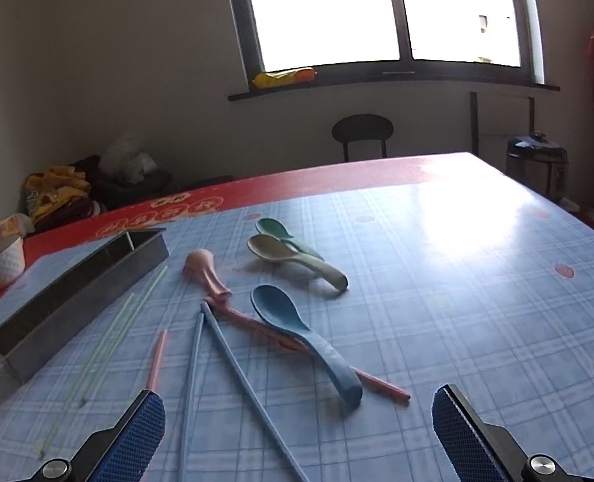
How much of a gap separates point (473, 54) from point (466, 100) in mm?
318

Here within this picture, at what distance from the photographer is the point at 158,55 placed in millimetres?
1291

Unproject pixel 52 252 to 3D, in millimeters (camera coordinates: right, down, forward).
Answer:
(-528, 3, 640)

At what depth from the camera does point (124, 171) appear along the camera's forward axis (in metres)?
1.255

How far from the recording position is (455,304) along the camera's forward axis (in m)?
0.288

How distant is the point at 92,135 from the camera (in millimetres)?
1394

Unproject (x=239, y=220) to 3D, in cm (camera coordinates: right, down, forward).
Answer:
(-9.0, -3.4, 56.1)

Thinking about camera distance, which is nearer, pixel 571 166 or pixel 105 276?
pixel 105 276

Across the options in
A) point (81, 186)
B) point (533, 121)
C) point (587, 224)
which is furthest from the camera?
point (533, 121)

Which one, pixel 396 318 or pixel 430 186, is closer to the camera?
pixel 396 318

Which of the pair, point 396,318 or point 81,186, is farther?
point 81,186

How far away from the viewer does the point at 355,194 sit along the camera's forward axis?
58.2 cm

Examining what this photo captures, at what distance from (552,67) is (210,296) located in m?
1.902

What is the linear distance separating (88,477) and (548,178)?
148.9 cm

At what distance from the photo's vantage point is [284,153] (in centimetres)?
148.1

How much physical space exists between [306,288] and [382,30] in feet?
4.954

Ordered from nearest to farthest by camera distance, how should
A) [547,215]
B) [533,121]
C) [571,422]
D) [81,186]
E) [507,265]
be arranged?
[571,422]
[507,265]
[547,215]
[81,186]
[533,121]

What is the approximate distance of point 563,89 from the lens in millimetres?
1307

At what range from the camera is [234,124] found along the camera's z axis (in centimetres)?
142.8

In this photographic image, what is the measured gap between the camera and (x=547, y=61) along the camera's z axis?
1269 millimetres

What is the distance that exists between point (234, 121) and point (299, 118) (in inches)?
10.53

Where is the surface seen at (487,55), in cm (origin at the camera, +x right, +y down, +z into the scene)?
(93.4, -97.5, 142.5)

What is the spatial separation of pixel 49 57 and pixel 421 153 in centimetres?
175.7
